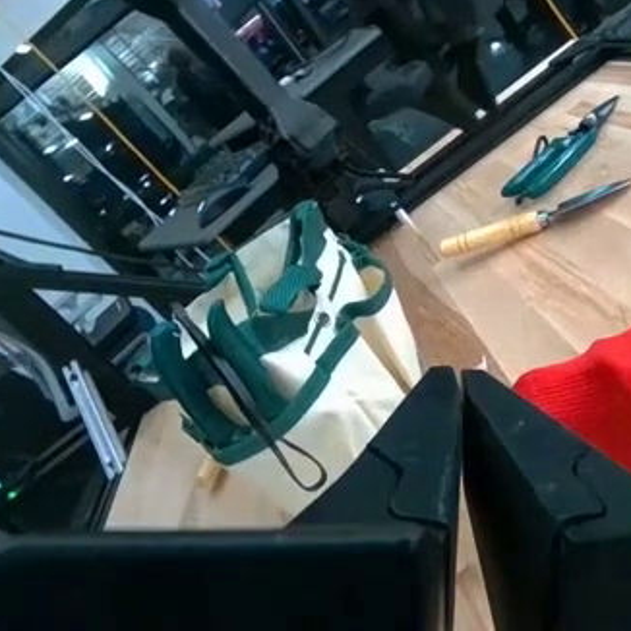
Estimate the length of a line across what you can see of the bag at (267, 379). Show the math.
True span ~ 14.3 cm
Edge pixels: (188, 431), (396, 296)
Span in pixels = sqrt((396 - 188)**2 + (431 - 296)**2) = 248 px
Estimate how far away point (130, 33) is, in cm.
344.1
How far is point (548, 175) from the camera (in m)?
0.581
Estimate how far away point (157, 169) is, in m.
3.642
